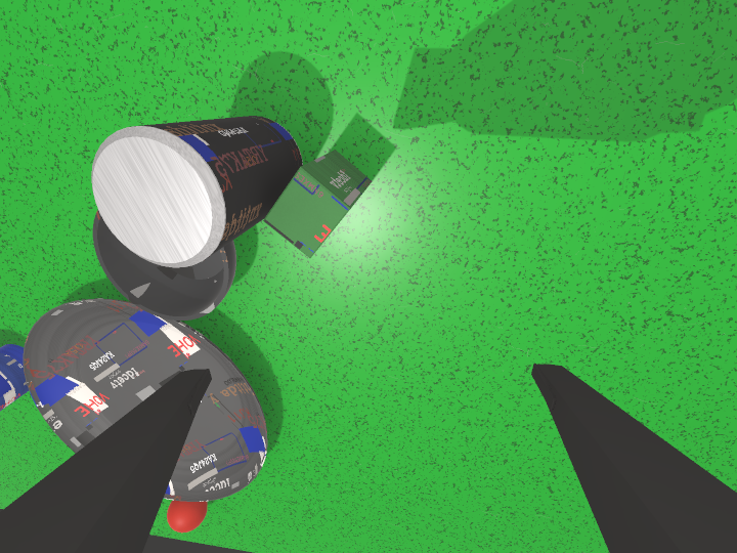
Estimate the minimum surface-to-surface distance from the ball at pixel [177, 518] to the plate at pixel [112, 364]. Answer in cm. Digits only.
0.9
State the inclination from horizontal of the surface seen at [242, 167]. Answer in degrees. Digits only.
90
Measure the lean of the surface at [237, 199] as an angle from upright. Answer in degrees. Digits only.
0
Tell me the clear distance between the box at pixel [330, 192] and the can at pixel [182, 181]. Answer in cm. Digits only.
0.4
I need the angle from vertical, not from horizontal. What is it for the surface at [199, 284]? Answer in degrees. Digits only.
42
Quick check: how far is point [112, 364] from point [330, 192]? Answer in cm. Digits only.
33.2
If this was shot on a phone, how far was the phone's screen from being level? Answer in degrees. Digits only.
26
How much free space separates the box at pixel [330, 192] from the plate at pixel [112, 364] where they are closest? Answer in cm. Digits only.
14.8
